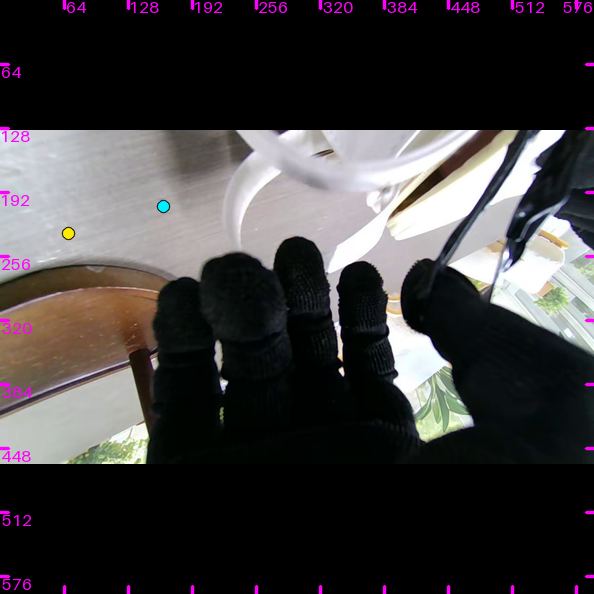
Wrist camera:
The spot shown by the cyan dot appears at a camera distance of 13.0 cm.
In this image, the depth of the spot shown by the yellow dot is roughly 11.6 cm.
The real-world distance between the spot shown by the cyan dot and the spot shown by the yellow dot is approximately 4.3 cm.
